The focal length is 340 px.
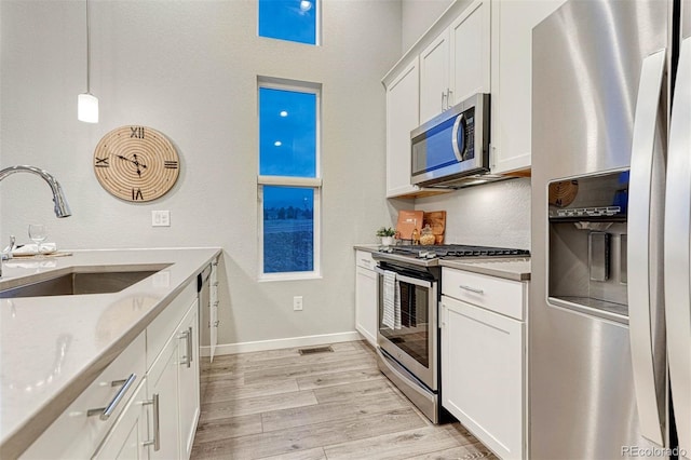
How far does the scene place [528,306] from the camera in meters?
1.31

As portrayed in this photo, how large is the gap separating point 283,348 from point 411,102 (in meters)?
2.39

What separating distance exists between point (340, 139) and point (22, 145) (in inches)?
96.6

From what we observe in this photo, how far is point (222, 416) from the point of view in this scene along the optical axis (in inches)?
77.3

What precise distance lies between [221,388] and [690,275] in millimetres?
2425

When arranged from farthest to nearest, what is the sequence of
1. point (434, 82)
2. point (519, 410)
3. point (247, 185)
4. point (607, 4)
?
point (247, 185)
point (434, 82)
point (519, 410)
point (607, 4)

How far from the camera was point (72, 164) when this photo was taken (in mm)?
2604

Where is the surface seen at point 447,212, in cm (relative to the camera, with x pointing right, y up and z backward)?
(87, 15, -289)

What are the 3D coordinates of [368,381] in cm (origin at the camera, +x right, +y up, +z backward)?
(16, -107, -239)

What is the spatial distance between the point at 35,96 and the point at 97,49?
0.58 meters

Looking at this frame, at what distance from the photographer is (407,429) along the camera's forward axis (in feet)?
6.03

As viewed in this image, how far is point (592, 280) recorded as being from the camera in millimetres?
1141

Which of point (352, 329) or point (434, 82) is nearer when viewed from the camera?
point (434, 82)

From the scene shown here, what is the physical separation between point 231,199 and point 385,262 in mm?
1442

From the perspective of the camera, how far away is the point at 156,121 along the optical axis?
2.75 meters

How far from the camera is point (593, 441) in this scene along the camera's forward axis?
1024 millimetres

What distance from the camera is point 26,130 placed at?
2525 mm

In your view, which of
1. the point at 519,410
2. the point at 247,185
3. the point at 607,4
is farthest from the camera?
the point at 247,185

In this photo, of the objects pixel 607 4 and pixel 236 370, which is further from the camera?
pixel 236 370

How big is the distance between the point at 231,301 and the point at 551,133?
261 centimetres

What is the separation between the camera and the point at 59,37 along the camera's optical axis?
2582mm

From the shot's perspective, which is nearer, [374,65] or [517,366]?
[517,366]

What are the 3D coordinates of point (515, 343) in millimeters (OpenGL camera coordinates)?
(687, -460, -1374)
